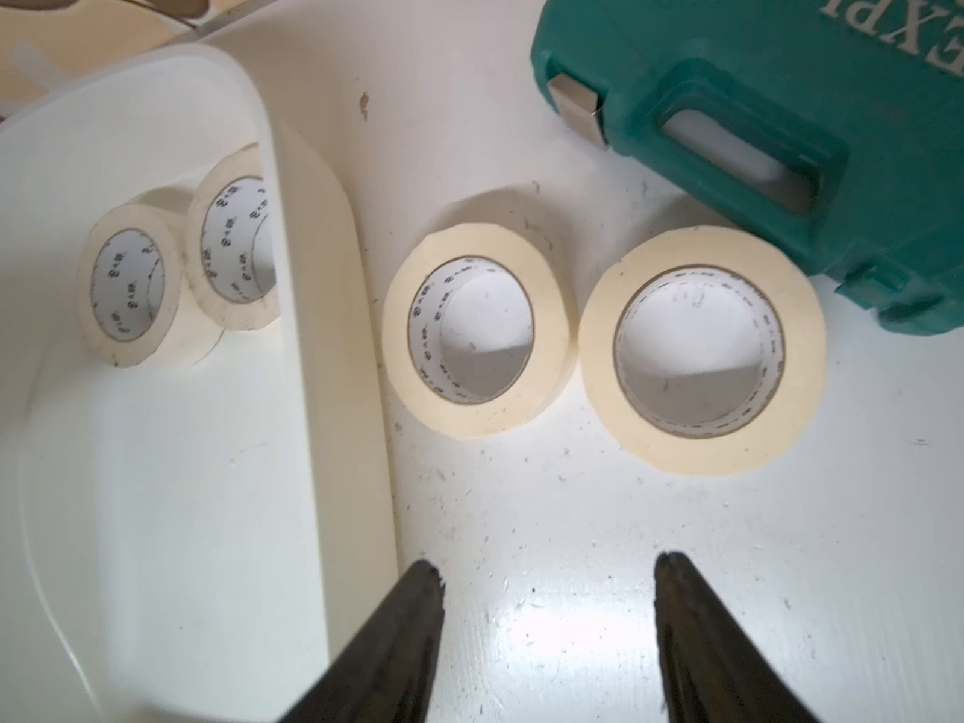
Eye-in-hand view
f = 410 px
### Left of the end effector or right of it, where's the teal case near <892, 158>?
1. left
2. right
2

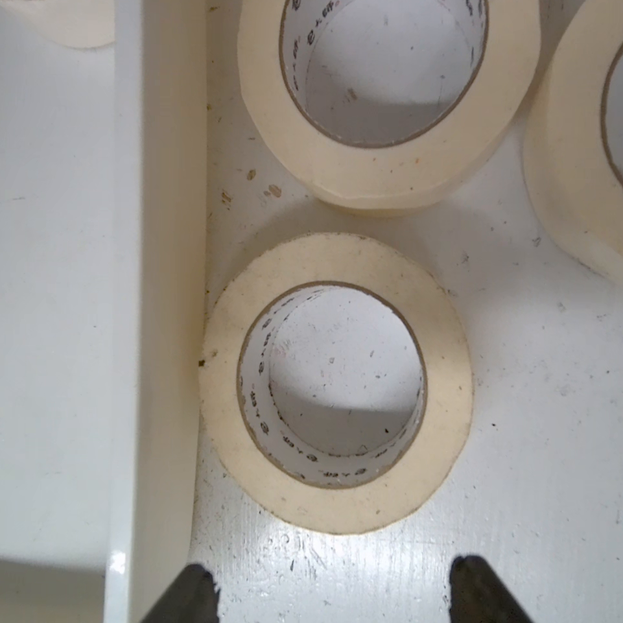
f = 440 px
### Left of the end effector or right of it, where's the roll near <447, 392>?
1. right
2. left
1

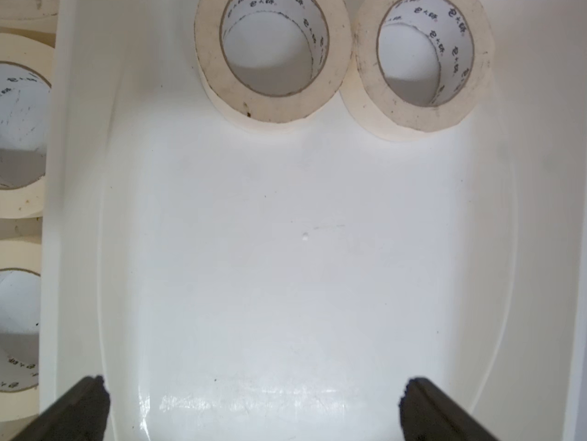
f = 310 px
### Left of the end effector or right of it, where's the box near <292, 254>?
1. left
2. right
2

